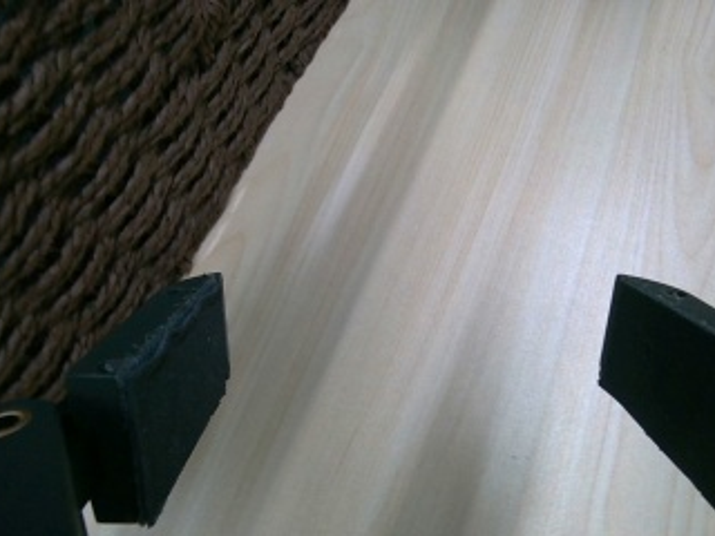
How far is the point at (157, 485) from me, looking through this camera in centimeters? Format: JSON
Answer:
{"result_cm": 6.9}
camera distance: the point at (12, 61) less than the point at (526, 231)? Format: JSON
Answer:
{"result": true}
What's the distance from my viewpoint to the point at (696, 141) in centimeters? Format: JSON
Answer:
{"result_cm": 19.8}
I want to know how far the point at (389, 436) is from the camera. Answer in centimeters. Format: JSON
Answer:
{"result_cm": 16.3}
